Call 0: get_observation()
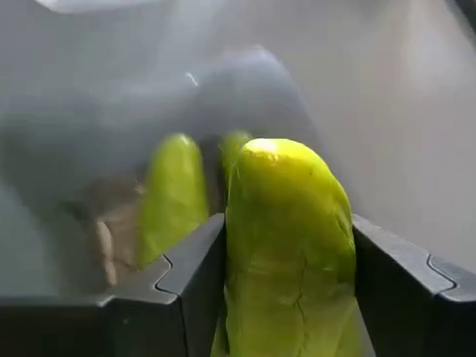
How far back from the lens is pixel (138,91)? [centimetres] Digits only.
24.5
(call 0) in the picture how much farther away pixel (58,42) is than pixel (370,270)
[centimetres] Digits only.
16.6
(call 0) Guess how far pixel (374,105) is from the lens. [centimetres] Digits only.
28.6
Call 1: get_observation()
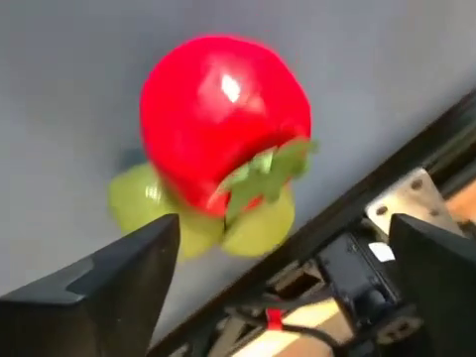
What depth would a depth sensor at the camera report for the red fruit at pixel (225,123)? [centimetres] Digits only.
11.3
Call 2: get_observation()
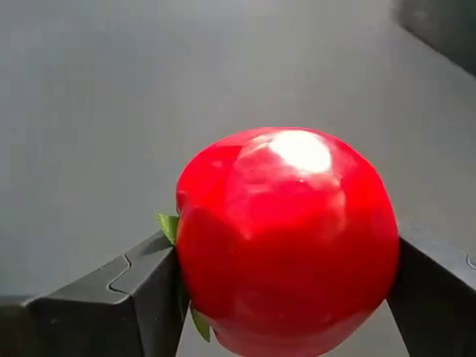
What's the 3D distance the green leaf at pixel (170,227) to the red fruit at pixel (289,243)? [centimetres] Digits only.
3.4
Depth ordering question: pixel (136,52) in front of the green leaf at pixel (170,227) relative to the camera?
no
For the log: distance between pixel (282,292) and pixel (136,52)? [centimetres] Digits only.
24.7
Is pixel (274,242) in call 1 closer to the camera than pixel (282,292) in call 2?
no
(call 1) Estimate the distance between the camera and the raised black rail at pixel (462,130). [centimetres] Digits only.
22.2
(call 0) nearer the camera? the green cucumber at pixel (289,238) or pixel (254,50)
green cucumber at pixel (289,238)
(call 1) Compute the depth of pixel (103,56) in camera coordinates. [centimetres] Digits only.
14.4
